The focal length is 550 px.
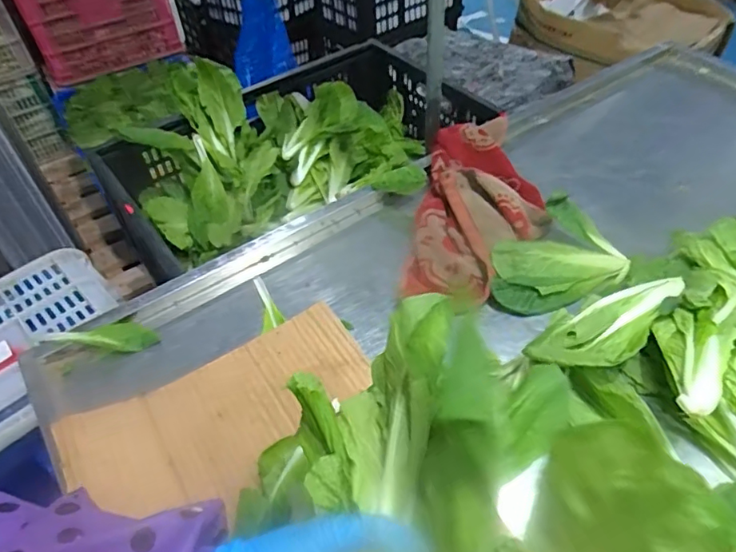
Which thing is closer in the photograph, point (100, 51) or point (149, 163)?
point (149, 163)

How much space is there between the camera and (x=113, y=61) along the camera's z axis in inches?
65.16

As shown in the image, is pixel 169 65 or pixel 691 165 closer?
pixel 691 165

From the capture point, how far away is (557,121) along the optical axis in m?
0.82

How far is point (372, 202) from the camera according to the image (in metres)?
0.71

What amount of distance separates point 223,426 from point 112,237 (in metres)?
1.31

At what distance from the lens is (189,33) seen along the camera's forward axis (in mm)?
2233

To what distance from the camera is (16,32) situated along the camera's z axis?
1526 mm

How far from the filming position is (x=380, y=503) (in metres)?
0.32

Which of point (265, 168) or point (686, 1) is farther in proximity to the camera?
point (686, 1)

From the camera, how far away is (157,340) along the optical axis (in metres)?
0.59

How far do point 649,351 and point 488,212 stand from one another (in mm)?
228

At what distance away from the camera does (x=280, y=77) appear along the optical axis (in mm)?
1041

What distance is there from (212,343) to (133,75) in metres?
1.28

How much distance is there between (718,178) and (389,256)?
1.514 ft

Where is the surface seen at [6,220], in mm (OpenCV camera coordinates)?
(-916, -142, 1409)

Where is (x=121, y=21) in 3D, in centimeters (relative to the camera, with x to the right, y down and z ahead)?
(-70.4, -72.7, 156.9)

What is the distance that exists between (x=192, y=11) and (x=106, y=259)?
1095 mm

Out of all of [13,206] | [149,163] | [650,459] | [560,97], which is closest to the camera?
[650,459]

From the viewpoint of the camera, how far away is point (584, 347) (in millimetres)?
515

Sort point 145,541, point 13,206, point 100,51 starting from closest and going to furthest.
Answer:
point 145,541
point 13,206
point 100,51

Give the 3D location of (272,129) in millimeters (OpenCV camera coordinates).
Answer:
(-168, -256, 959)

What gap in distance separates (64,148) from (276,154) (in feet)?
4.05
